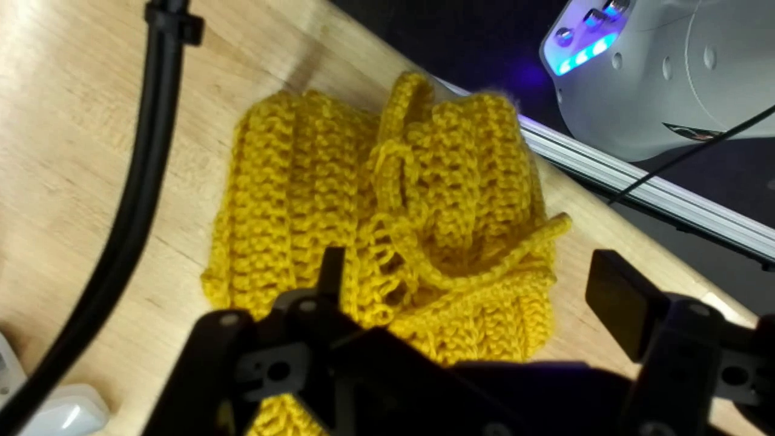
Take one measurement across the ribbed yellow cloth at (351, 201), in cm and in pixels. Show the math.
Physical size ≈ 15.2 cm
Edge pixels: (229, 173), (553, 247)
Size in the image = sqrt((553 - 229)^2 + (247 - 173)^2) = 332 px
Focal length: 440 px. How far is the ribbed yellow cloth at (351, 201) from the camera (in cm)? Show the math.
Distance from the camera = focal length * physical size / size in the image = 440 * 15.2 / 332 = 20.1 cm
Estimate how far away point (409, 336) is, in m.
0.202
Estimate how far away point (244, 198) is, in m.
0.184
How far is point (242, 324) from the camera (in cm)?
10.5
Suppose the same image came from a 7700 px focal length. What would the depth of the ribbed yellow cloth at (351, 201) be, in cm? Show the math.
Distance from the camera = focal length * physical size / size in the image = 7700 * 15.2 / 332 = 352.5 cm
